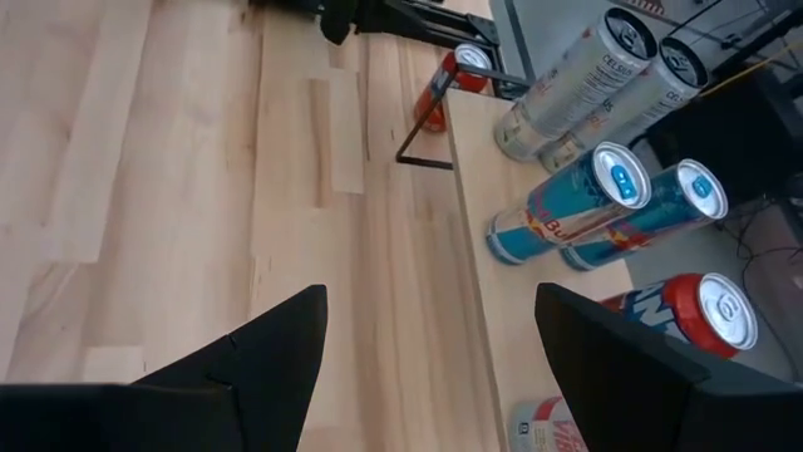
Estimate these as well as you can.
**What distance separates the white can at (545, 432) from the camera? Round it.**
I'd say 28cm.

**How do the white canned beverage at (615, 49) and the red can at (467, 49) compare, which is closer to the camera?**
I'd say the white canned beverage.

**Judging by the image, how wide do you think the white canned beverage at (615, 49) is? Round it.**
About 5cm.

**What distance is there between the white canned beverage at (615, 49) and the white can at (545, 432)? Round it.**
I'd say 29cm.

